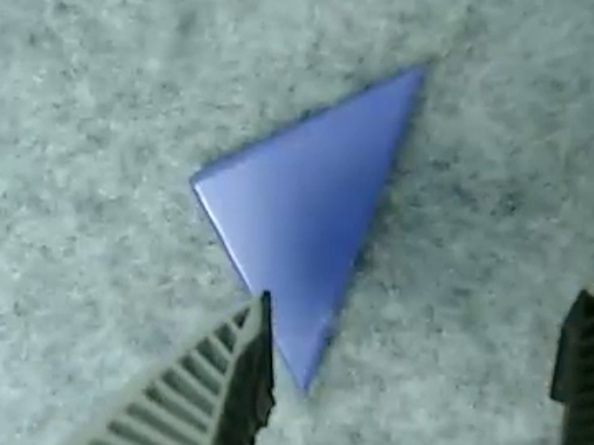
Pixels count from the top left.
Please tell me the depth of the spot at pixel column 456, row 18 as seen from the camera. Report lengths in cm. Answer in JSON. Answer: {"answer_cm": 14.0}
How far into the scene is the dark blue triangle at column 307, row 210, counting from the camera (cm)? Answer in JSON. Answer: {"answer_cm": 14.1}
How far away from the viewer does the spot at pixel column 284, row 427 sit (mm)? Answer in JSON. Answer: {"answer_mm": 158}
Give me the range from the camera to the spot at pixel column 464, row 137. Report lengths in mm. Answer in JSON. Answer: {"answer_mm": 145}
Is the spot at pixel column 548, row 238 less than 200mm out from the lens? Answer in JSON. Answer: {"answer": true}
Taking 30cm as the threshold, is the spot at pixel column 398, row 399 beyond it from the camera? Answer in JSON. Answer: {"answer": false}
